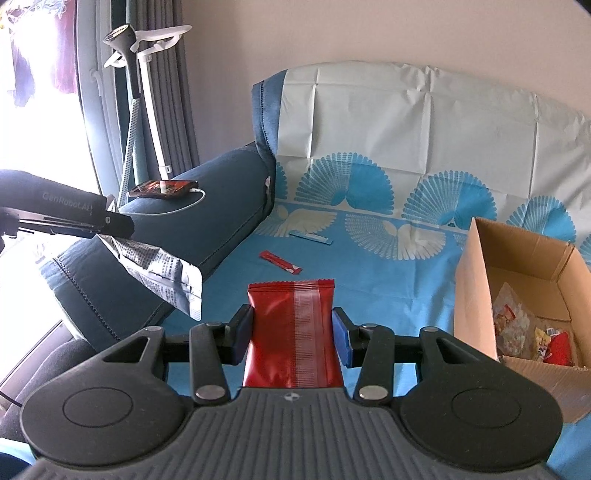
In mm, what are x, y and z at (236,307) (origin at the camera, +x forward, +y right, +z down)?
(500, -105, 113)

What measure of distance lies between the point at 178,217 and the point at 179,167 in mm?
687

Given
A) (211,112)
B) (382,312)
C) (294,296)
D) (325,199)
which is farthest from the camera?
(211,112)

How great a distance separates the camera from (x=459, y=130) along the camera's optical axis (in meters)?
0.57

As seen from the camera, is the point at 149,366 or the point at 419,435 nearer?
the point at 419,435

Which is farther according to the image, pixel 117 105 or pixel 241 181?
pixel 117 105

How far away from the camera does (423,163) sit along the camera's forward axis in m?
0.64

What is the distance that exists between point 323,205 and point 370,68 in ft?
1.38

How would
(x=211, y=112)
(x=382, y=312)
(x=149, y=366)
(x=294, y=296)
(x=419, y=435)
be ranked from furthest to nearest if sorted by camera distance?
1. (x=211, y=112)
2. (x=382, y=312)
3. (x=294, y=296)
4. (x=149, y=366)
5. (x=419, y=435)

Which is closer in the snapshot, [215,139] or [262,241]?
[262,241]

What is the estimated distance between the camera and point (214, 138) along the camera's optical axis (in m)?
1.09

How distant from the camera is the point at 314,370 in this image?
105mm

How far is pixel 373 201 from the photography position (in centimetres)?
73.0

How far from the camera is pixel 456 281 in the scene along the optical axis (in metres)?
0.50

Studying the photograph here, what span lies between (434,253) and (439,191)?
17.9 centimetres

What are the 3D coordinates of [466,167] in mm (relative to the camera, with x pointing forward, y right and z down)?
(597, 455, -208)

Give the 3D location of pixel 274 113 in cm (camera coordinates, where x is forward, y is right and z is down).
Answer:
(73.5, -5.3, -38.7)

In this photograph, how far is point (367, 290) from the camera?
521 mm

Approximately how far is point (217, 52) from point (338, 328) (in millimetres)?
1142

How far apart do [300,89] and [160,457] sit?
0.81 m

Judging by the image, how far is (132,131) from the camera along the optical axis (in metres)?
0.73

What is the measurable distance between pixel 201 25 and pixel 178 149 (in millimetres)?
554

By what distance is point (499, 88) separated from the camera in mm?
482
